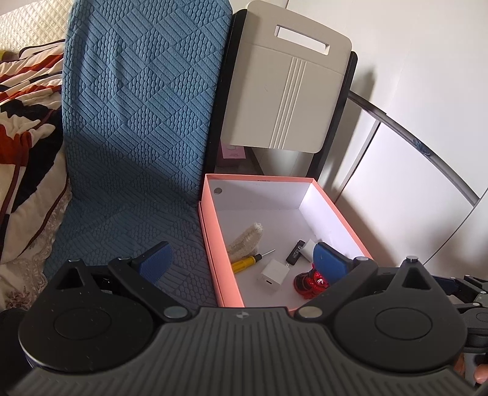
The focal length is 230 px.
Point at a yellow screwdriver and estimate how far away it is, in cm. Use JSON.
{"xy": [245, 262], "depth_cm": 47.2}
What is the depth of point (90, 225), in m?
0.438
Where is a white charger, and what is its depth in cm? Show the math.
Location: (274, 271)
Opposite edges: (267, 285), (280, 262)
Size in the image = sqrt((280 - 267)**2 + (285 - 262)**2) = 26 px
Real size ~ 5.6 cm
Distance = focal length * real size / size in the image = 230 * 5.6 / 26 = 49.5 cm
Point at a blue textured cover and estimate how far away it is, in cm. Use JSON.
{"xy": [134, 122], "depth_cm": 43.7}
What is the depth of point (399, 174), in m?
0.488
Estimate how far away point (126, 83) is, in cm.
38.4
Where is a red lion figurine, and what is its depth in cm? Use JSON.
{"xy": [311, 282], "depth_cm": 44.7}
